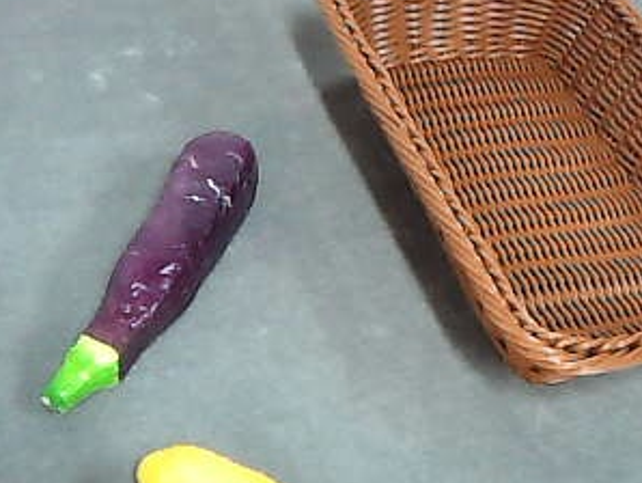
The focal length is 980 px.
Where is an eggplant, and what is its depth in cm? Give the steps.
Position in the image: (201, 205)
Edge pixels: (121, 259), (191, 298)
Span in the image = √((191 − 121)² + (298 − 259)²) = 80 px
True span ≈ 3.4 cm
Depth = focal length × true span ÷ span in the image = 980 × 3.4 ÷ 80 = 41.6 cm
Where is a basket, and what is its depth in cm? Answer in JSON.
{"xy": [608, 221], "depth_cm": 55.5}
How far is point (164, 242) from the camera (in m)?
0.430
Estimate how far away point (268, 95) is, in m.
0.566
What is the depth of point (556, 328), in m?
0.497
